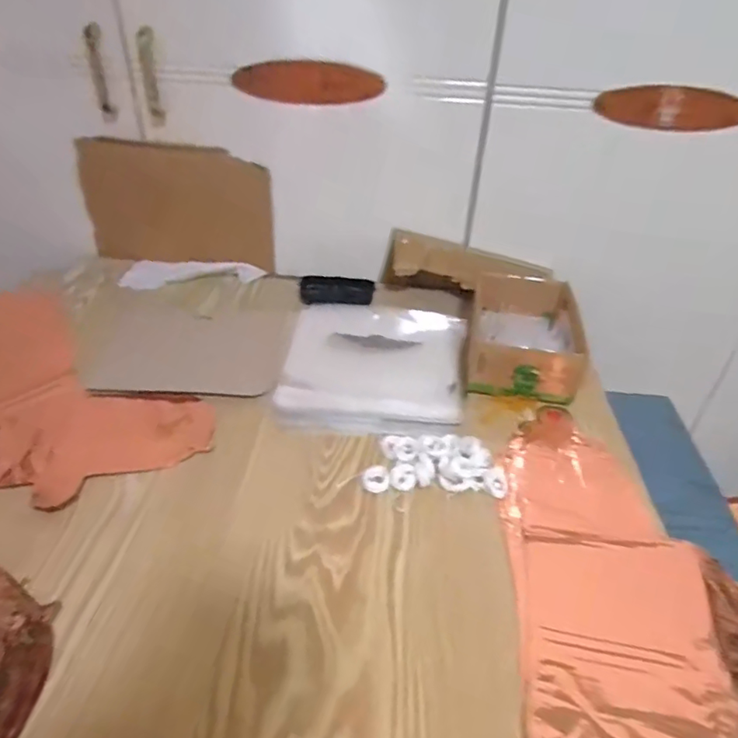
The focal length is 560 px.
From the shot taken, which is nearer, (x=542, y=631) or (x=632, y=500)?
(x=542, y=631)

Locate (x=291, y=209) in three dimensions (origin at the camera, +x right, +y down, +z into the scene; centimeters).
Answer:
(-11.8, -24.4, 84.9)

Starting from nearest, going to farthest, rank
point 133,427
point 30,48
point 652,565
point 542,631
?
point 542,631, point 652,565, point 133,427, point 30,48

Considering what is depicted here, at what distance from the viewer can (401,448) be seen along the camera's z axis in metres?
0.576

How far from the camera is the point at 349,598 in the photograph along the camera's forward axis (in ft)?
1.473

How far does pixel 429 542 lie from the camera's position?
49.4 centimetres

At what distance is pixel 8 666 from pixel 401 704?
27.9 cm

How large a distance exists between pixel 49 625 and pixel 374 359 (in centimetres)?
42.1

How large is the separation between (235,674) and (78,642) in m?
0.123

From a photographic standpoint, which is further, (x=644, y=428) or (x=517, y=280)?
(x=517, y=280)

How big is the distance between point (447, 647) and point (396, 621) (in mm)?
42

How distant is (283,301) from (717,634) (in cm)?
62.8

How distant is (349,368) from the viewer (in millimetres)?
673

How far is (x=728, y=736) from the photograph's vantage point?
376mm

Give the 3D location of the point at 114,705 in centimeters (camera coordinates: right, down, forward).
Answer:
(-17.4, 23.0, 38.0)

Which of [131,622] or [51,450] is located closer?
[131,622]

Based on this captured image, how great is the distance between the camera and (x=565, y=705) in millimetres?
389

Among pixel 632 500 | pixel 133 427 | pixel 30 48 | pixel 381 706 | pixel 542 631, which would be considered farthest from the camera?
pixel 30 48

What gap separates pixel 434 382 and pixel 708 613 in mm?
342

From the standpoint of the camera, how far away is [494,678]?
1.322ft

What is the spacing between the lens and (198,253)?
870 millimetres

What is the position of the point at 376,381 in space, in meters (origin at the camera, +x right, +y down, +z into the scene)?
(0.009, 0.014, 0.662)

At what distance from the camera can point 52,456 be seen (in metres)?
0.555
